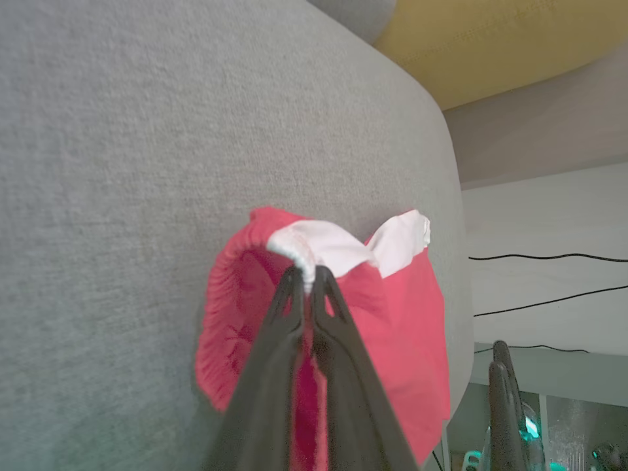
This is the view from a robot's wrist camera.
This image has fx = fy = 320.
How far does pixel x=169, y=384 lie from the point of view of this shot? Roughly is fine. 13 centimeters
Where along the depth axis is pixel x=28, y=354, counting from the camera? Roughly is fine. 10 centimeters
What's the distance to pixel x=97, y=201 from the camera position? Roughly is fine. 12 centimeters
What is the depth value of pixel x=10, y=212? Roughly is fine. 10 centimeters
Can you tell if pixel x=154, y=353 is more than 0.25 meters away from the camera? nope
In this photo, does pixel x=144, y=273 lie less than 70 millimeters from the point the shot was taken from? nope
